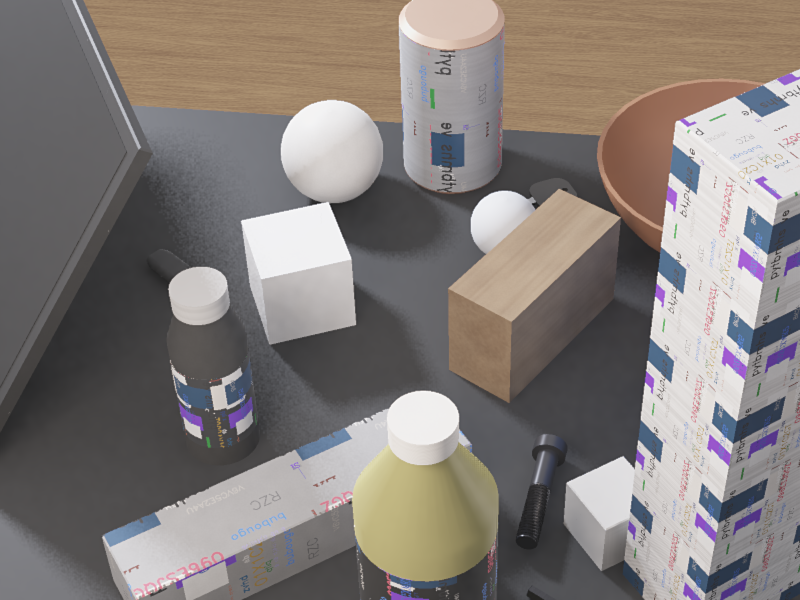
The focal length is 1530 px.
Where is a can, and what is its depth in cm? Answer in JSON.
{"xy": [452, 92], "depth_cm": 95.3}
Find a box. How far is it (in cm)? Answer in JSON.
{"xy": [250, 523], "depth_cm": 77.3}
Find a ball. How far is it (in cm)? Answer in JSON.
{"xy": [332, 151], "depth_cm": 96.5}
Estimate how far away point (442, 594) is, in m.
0.674
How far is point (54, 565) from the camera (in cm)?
80.7
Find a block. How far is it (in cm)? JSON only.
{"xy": [601, 511], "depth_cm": 77.7}
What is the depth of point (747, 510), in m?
0.689
